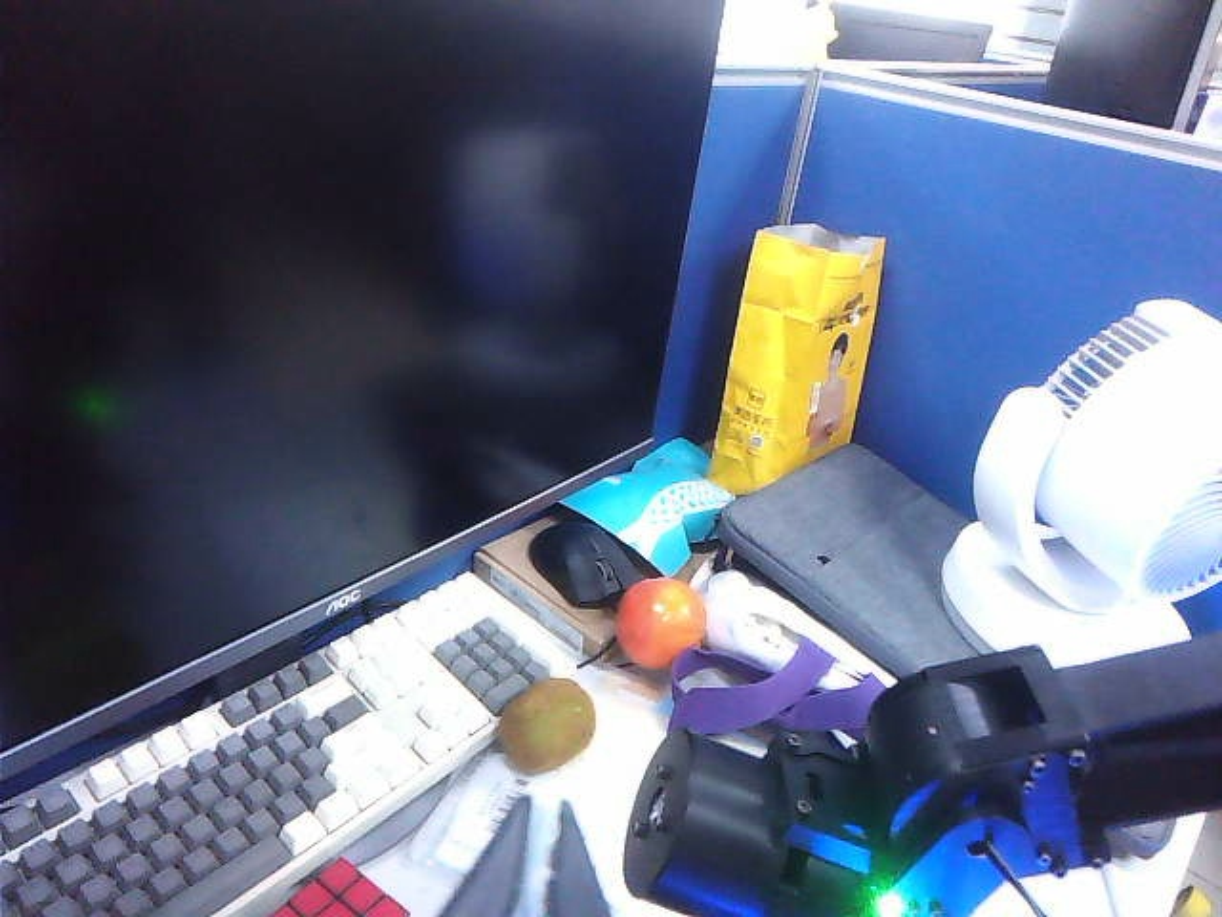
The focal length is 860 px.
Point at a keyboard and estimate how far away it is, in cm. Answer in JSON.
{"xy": [201, 820], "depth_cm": 53.0}
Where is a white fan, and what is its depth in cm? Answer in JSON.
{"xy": [1096, 530], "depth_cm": 64.6}
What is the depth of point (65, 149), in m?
0.304
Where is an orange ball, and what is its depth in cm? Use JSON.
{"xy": [659, 621], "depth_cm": 70.6}
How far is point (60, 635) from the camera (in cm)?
38.5
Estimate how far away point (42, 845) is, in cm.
49.8
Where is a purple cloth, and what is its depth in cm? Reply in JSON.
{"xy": [787, 698], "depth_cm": 65.2}
